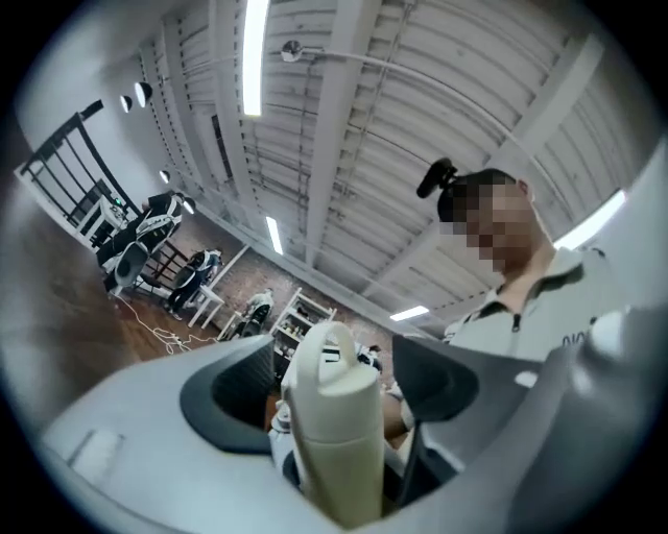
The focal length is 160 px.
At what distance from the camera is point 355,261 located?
338.7cm

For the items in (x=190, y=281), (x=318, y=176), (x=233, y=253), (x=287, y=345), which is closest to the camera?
(x=318, y=176)

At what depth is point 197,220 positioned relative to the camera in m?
4.105

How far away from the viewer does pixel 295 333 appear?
314.0 centimetres

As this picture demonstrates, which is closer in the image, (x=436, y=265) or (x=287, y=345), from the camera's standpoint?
(x=436, y=265)

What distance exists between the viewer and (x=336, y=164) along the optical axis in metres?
1.824

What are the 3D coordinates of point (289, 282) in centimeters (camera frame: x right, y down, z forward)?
(-122.4, 54.7, 416.1)

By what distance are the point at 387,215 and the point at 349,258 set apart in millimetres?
1494

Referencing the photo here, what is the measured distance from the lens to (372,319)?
4.120 m

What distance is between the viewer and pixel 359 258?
324.6 cm

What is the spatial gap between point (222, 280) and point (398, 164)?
15.054 feet

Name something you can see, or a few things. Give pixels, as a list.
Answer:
- lid [331,360]

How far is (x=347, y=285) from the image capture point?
4.486 m

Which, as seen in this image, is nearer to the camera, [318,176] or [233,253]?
[318,176]

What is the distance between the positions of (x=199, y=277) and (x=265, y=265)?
1.872 m

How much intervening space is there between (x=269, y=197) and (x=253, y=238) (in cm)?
177.0

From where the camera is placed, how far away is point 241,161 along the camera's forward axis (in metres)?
2.376

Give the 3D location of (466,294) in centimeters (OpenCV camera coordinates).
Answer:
(247.4, 61.7, 243.1)
